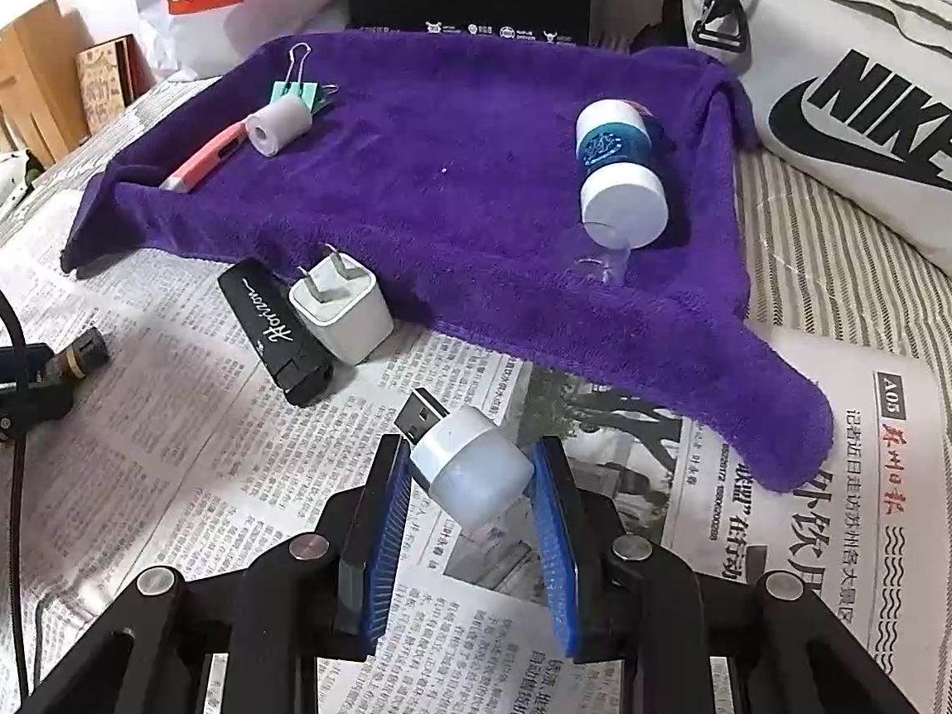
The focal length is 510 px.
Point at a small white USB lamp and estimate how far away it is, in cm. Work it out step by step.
Pixel: (471, 466)
Opposite edges: (422, 488), (491, 420)
Apparent size = √((491 − 422)² + (488 − 420)²) = 97 px
Actual size ≈ 2.2 cm
Depth = focal length × actual size ÷ apparent size = 510 × 2.2 ÷ 97 = 11.6 cm
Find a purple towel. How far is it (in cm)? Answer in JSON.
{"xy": [461, 187], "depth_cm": 24.5}
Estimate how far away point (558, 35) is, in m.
0.346
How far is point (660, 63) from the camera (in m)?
0.267
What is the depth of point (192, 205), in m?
0.205
